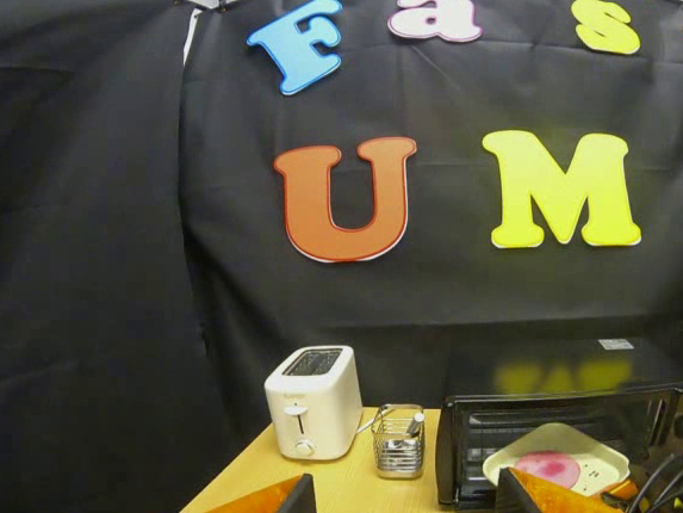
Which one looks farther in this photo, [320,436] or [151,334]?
[151,334]

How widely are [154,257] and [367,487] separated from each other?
0.690 meters

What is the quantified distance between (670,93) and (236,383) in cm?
145.6

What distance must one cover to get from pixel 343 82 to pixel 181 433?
1032mm

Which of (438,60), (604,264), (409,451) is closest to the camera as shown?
(409,451)

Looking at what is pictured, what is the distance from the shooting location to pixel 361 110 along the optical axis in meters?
0.862

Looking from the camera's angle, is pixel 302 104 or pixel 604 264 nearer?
pixel 604 264

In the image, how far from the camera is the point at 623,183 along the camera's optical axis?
2.304 ft

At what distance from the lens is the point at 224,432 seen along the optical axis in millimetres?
871

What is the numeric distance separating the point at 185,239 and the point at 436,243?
0.618 m

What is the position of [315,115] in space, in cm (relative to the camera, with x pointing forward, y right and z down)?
(88.7, -7.7, -39.8)

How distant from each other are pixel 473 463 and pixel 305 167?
76.8cm

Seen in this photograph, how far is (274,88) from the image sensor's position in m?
0.909

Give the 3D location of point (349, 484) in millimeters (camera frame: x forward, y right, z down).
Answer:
(490, -2, 394)

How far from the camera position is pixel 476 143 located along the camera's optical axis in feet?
2.619

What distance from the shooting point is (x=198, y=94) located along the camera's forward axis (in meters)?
0.898

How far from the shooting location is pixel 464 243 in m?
0.799

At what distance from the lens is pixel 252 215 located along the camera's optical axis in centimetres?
89.1

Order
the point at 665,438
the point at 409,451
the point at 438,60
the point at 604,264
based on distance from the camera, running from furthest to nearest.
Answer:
the point at 438,60 > the point at 604,264 > the point at 409,451 > the point at 665,438

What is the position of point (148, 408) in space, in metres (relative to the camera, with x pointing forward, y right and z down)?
(0.714, -0.451, 0.354)

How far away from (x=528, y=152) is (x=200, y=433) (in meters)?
1.090

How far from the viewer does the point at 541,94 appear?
0.759 m

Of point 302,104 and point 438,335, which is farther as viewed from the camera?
point 302,104
